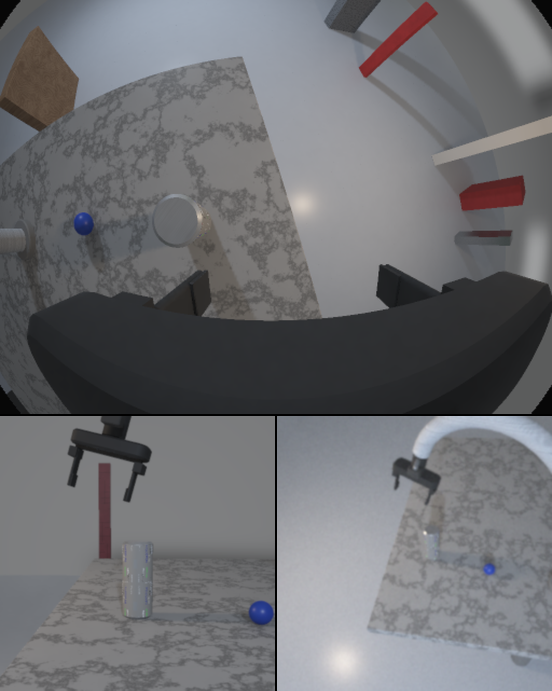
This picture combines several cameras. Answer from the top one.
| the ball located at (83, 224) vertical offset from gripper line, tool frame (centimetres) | up: 2 |
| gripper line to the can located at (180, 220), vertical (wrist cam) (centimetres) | up: 4 |
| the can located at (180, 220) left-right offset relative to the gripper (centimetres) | left: 10 |
